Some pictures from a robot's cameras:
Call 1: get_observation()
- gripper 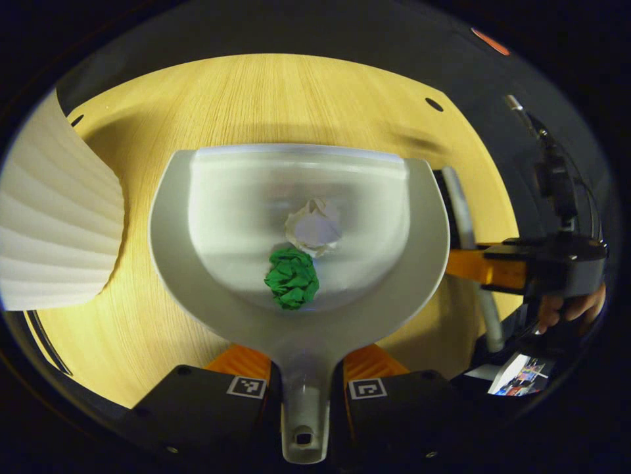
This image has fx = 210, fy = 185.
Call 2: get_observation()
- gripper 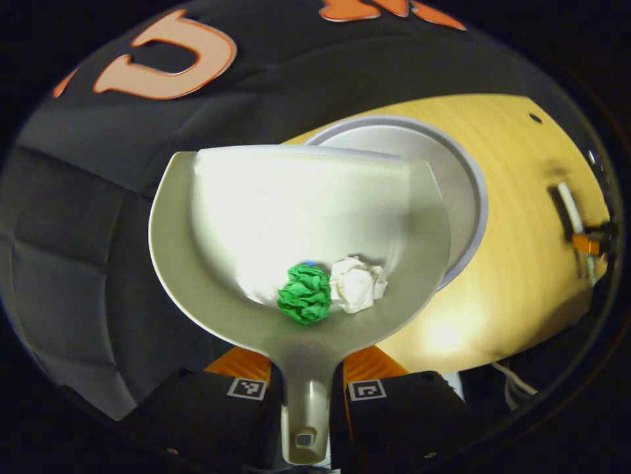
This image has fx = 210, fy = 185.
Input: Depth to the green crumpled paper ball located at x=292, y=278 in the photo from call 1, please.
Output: approx. 13.5 cm
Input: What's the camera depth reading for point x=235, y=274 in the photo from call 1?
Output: approx. 13.9 cm
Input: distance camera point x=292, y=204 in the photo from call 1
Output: approx. 15.4 cm
